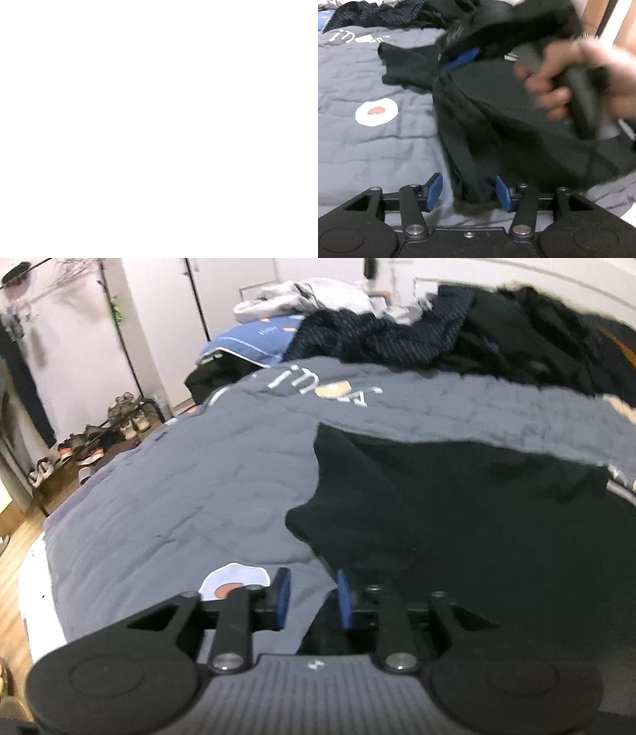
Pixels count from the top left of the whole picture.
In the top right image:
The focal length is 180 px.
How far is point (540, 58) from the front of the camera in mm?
146

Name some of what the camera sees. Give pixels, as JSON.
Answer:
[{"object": "black garment", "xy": [513, 123]}]

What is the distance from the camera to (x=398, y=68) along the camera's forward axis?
1.058 ft

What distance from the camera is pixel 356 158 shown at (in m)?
0.182

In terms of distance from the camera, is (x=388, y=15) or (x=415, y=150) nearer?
(x=415, y=150)

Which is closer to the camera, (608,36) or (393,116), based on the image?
(393,116)

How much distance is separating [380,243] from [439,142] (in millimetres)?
196

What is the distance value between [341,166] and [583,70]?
10.47 inches

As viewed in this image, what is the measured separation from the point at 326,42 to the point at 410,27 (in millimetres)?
334

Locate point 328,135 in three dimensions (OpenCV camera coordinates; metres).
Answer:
(-0.203, 0.008, 0.188)

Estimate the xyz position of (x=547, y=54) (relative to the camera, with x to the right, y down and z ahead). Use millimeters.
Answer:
(58, -61, 132)

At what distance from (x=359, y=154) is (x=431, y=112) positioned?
129 millimetres

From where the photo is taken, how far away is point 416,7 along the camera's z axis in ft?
2.028

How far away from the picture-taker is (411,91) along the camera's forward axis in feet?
1.003

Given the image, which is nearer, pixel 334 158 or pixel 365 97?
pixel 334 158

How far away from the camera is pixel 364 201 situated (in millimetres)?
74

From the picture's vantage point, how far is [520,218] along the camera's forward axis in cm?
6.7

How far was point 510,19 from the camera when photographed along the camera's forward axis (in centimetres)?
11.8
